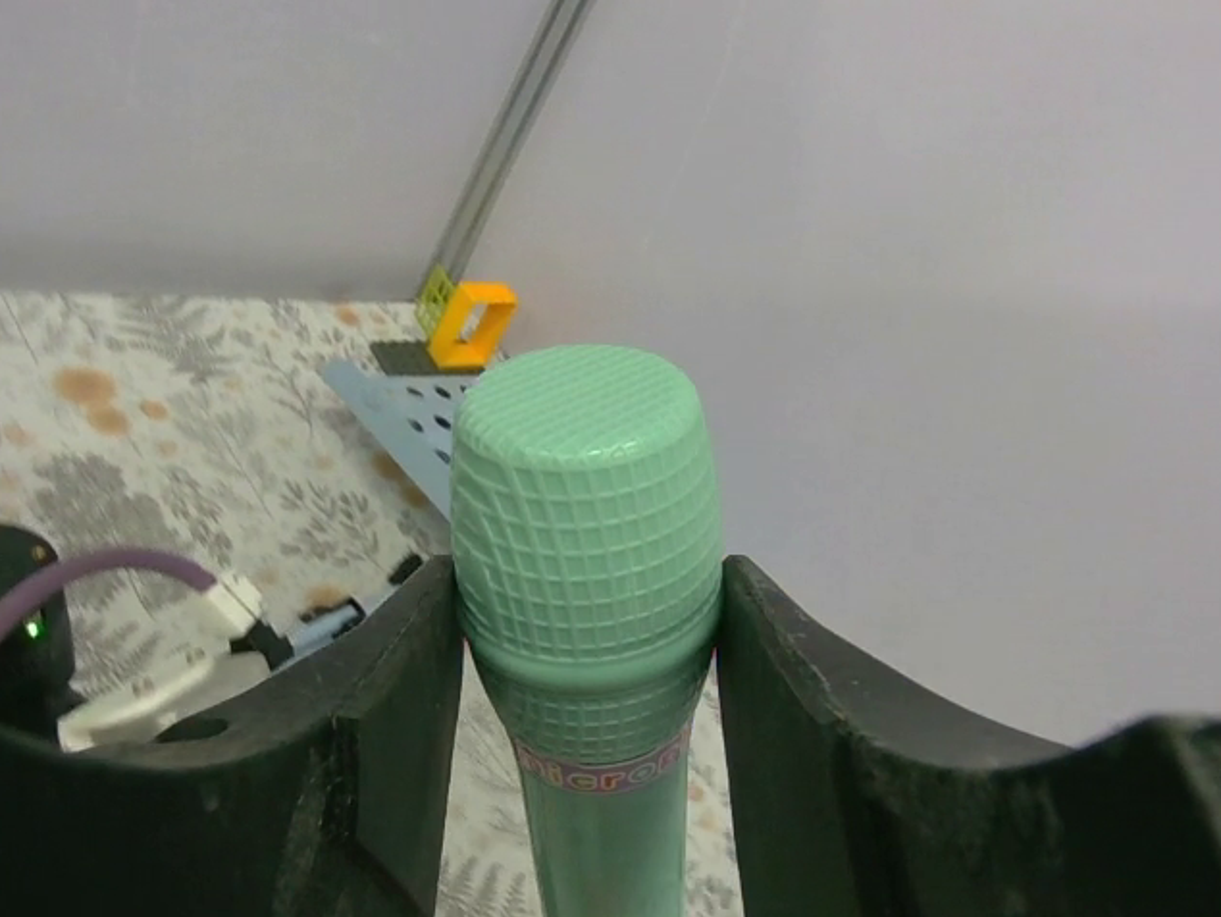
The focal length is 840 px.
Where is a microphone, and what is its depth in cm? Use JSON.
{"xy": [584, 476], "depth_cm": 10.7}
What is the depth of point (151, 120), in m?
0.723
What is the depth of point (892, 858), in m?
0.058
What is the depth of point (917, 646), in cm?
71.9
